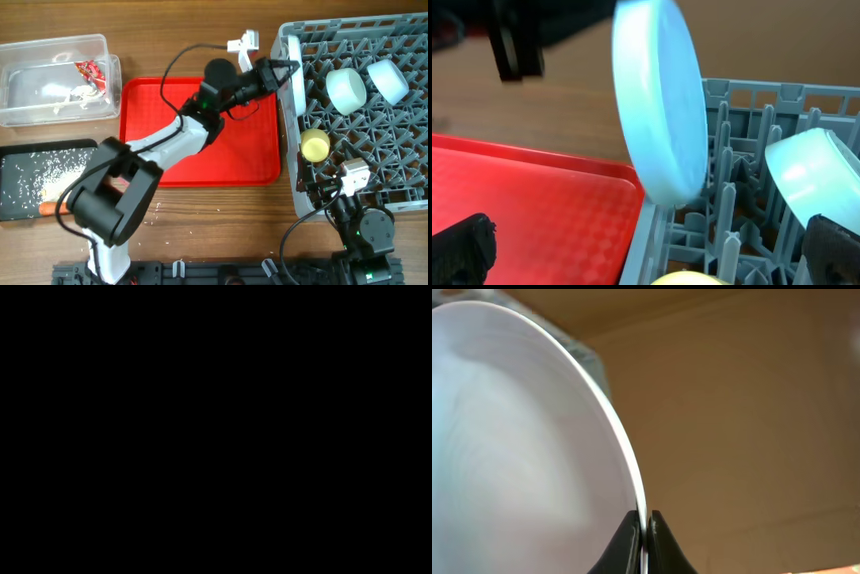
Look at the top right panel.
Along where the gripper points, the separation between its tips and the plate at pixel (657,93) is 3.7 in.
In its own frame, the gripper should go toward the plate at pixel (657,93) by 0.2 in to the right and 0.2 in up.
